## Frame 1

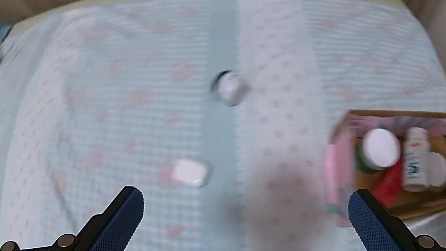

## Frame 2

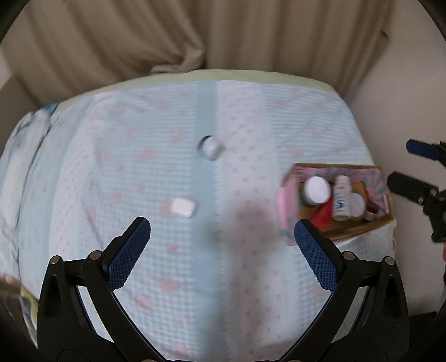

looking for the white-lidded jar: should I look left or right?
right
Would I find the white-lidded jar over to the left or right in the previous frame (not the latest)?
right
